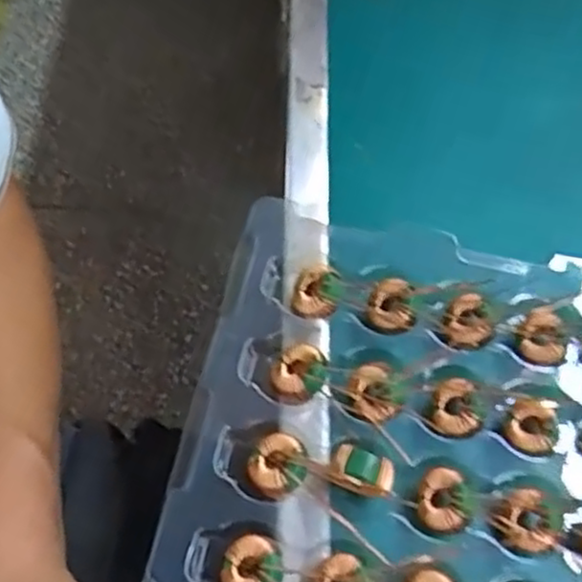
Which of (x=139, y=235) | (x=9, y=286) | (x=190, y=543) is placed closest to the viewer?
(x=190, y=543)

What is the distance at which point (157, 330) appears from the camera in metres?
1.099

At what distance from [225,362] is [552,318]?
13.5 cm

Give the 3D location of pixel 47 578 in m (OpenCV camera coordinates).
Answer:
(-0.098, 0.116, 0.292)

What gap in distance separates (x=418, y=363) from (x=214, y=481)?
91 mm

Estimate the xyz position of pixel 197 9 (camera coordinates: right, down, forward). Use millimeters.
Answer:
(-215, -650, 1668)

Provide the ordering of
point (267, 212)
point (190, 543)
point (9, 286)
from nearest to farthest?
point (190, 543) → point (267, 212) → point (9, 286)

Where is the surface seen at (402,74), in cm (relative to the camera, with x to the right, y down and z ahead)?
(11.2, -21.8, 71.8)

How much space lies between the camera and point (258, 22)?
4.873ft

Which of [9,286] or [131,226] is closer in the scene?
[9,286]

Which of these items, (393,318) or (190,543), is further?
(393,318)

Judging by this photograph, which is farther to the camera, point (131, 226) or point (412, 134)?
point (131, 226)

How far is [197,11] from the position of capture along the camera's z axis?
1.670 metres

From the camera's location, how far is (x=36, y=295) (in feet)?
1.267

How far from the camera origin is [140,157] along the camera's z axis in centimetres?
123.3

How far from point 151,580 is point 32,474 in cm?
9.1

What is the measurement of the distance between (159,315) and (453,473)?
88.3 cm

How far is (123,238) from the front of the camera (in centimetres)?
115.1

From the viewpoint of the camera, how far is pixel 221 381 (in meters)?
0.280

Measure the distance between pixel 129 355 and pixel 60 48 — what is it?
67.9cm

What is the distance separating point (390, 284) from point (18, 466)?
0.575 feet

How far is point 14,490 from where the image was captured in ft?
0.997

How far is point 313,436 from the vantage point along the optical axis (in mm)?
270
